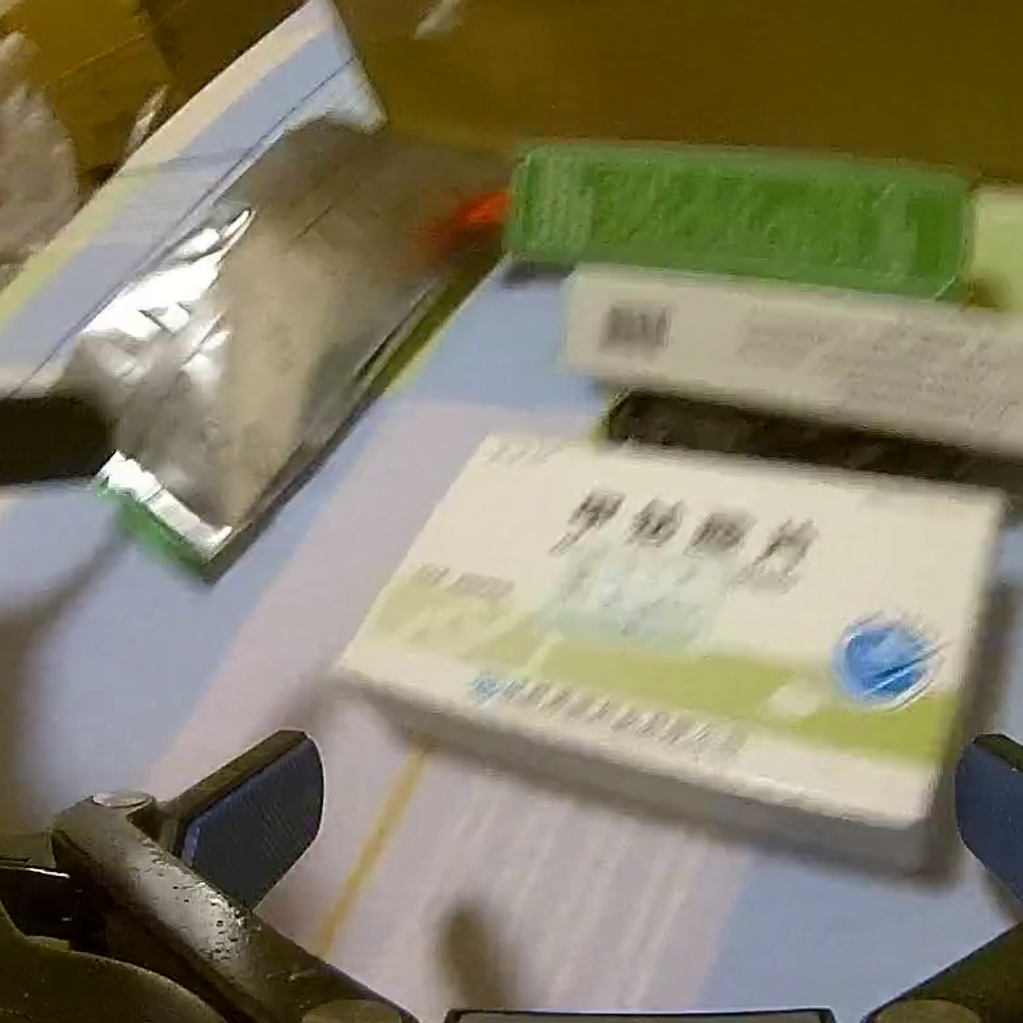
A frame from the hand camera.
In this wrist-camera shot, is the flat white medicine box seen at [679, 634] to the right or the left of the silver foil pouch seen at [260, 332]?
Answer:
Right.
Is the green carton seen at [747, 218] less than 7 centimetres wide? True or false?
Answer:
True.
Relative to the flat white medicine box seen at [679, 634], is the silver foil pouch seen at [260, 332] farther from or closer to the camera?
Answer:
Farther.
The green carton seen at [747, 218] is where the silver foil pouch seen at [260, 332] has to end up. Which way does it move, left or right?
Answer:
Right.
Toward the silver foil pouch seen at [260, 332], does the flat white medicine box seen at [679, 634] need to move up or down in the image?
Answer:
Up.
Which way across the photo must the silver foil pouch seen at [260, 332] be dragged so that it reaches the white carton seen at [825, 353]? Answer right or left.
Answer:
Right.
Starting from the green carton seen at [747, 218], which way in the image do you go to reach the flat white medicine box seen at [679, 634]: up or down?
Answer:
Down.
